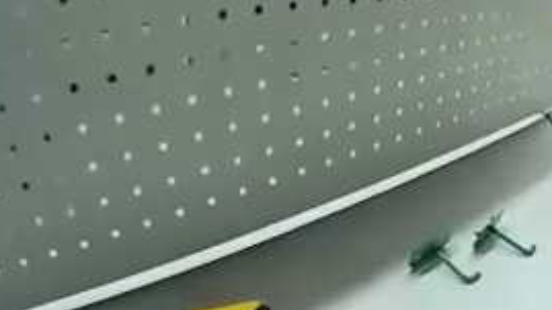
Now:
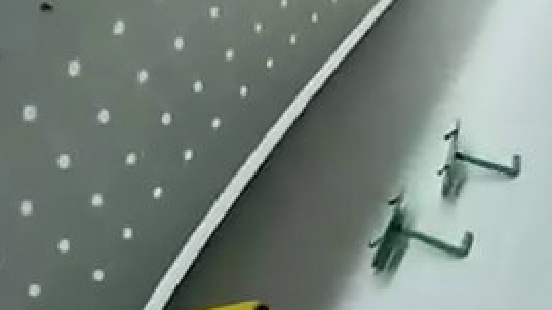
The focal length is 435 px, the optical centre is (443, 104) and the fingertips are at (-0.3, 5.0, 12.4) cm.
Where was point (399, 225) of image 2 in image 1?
[438, 252]
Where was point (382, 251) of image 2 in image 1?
[420, 260]
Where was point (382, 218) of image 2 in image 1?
[429, 248]
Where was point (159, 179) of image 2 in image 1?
[246, 184]
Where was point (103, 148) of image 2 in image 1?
[223, 144]
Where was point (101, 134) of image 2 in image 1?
[226, 135]
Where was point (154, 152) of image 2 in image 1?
[252, 167]
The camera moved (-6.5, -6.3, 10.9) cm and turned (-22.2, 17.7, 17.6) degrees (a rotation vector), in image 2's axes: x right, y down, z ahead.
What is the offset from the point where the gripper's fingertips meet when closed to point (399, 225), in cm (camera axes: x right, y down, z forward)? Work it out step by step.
Same point in image 1: (438, 252)
Lens distortion: small
With the camera's turn undone = (438, 252) rotated by (22.2, -17.7, -17.6) degrees = (323, 97)
Parallax in y = 97 - 225 = -128 px
Pixels from centre = 97 - 104 = -7 px
Depth = (focal length × move down - pixels from centre × move ahead) / parallax = (435 × (-6.3) - (-7) × 10.9) / (-128) = (-2740.5 - (-76.3)) / (-128) = -2664.2 / (-128) = 20.8 cm
Right of the camera ≈ -2.2 cm
Down from the camera ≈ 6.0 cm
Offset = (right, down, depth) - fingertips = (-2.2, 6.0, 20.8) - (-0.3, 5.0, 12.4) = (-1.9, 1.0, 8.4) cm
Between the fingers? no
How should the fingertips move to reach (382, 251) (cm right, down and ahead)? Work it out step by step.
Same point in image 1: (420, 260)
Lens distortion: small
With the camera's turn undone = (420, 260) rotated by (22.2, -17.7, -17.6) degrees = (308, 110)
Parallax in y = 110 - 251 = -141 px
Pixels from centre = 110 - 104 = 6 px
Depth = (focal length × move down - pixels from centre × move ahead) / parallax = (435 × (-6.3) - 6 × 10.9) / (-141) = (-2740.5 - 65.4) / (-141) = -2805.9 / (-141) = 19.9 cm
Right of the camera ≈ -2.9 cm
Down from the camera ≈ 7.1 cm
Offset = (right, down, depth) - fingertips = (-2.9, 7.1, 19.9) - (-0.3, 5.0, 12.4) = (-2.6, 2.1, 7.5) cm
Between the fingers? no
